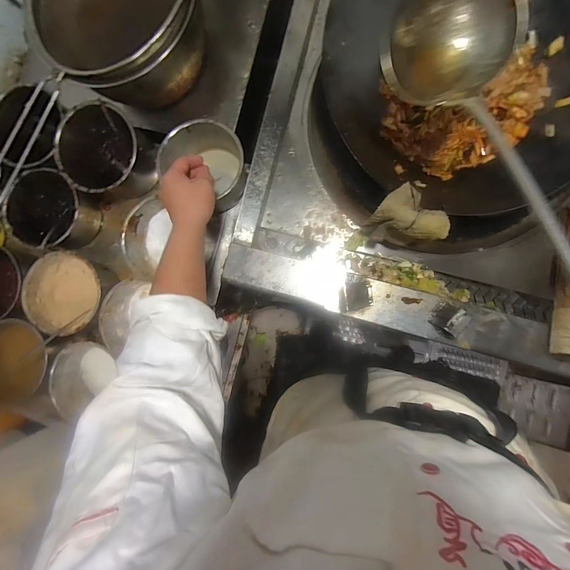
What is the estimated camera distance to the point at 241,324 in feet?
3.408

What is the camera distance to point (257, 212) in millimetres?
635

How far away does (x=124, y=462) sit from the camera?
0.242m

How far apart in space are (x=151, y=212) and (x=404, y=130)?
0.496 metres

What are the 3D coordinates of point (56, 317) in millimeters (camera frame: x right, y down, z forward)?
(-462, 65, 635)

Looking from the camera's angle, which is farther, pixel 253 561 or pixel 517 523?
pixel 517 523

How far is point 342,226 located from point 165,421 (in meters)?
0.479

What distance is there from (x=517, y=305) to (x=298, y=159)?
0.525m

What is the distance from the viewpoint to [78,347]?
2.048 ft

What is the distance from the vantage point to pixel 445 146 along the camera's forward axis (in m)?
0.565

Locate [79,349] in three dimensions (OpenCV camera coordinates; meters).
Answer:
(-0.411, 0.129, 0.626)

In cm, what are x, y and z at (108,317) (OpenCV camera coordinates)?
(-32.7, 6.1, 58.1)

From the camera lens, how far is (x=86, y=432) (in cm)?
30.3

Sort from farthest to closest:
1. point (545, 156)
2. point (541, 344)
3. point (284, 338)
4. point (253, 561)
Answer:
point (284, 338), point (541, 344), point (545, 156), point (253, 561)

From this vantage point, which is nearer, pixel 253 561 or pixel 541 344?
pixel 253 561

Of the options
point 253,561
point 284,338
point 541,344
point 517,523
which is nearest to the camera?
point 253,561

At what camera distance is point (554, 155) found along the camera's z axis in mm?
461

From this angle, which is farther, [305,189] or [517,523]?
[305,189]

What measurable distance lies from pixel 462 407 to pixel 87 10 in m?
0.830

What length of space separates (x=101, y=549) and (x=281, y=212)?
57.0 cm

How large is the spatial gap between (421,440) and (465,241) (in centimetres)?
40.5

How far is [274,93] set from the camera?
2.066ft

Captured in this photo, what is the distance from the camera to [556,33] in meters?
0.515
